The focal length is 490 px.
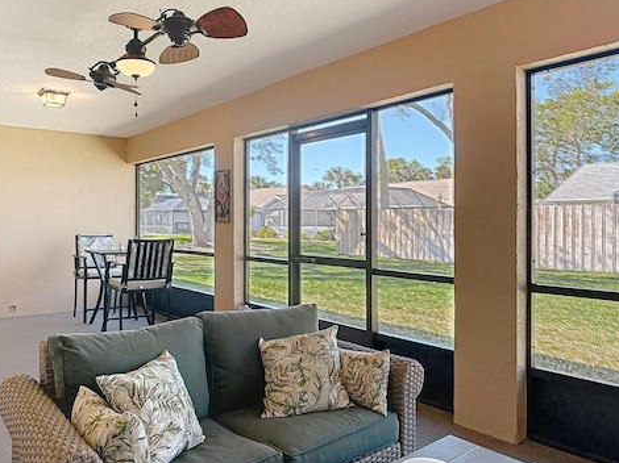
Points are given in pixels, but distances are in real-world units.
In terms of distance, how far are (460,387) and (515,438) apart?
41 centimetres

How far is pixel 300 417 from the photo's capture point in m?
2.15

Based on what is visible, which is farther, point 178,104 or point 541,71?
point 178,104

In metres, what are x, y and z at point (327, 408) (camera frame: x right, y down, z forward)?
(0.08, 0.79, 2.23)

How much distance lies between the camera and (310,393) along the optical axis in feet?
7.26

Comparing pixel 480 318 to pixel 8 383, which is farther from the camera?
pixel 480 318

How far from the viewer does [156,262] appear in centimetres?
548

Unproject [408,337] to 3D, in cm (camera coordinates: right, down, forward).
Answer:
(73, 78, 371)

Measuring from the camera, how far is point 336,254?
168 inches

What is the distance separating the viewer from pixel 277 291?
4901 mm

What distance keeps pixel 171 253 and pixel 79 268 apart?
5.55 ft

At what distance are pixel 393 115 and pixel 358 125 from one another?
1.13 ft

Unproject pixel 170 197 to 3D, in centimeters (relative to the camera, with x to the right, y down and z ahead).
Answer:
(-196, -47, 679)

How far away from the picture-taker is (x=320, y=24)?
321 centimetres

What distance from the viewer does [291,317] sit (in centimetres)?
254

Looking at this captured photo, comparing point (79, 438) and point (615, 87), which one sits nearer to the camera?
point (79, 438)

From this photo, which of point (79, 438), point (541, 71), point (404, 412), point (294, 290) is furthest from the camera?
point (294, 290)

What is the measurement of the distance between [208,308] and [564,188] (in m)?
4.12

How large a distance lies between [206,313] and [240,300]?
2821mm

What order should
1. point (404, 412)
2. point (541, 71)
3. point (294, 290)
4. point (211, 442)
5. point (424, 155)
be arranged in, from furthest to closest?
point (294, 290) > point (424, 155) > point (541, 71) > point (404, 412) > point (211, 442)

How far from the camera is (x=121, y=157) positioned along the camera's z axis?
7.41 m

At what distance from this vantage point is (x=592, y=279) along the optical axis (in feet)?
9.05

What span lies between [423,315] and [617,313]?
1.23 meters
